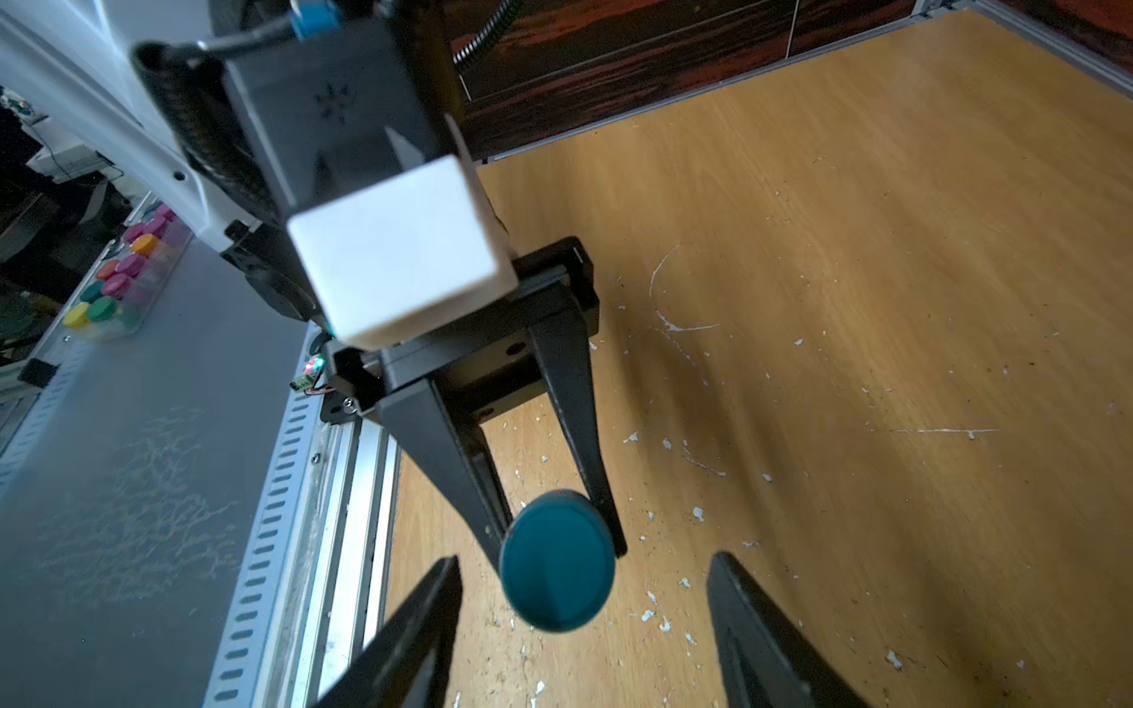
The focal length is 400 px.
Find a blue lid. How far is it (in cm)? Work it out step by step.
Pixel: (556, 556)
Edge pixels: (507, 598), (607, 528)
Apparent span = sqrt((607 - 507)**2 + (598 - 528)**2) = 122 px
Real span ~ 3.2 cm
Distance = focal length * real span / apparent span = 400 * 3.2 / 122 = 10.5 cm
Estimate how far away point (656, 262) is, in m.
0.389
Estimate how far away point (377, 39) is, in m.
0.067
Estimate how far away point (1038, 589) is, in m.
0.214
